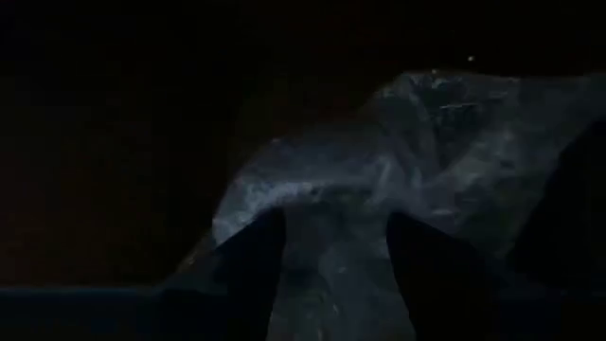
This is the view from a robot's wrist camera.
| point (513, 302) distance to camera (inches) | 2.0 |
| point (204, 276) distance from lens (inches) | 2.4 |
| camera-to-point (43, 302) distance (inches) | 1.3 |
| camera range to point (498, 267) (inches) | 2.6 |
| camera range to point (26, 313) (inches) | 1.3 |
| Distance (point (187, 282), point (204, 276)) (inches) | 0.2 |
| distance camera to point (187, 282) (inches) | 2.2 |
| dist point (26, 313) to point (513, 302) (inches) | 2.7 |
